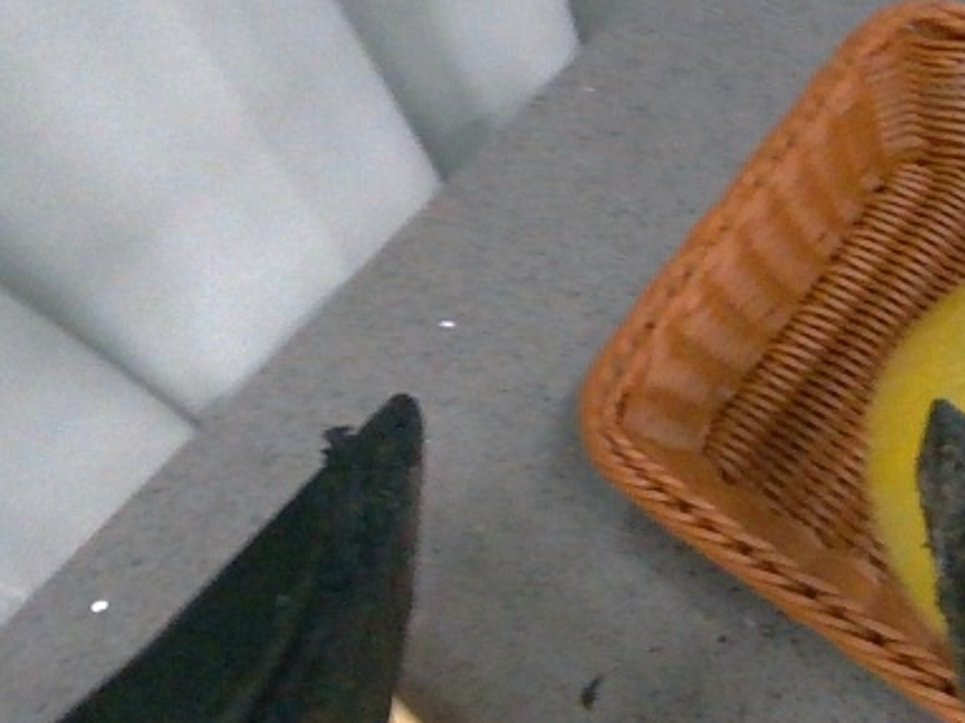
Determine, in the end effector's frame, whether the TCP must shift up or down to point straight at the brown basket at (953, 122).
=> down
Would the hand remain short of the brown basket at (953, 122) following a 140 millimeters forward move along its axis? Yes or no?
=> yes
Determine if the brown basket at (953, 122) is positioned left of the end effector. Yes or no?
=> no
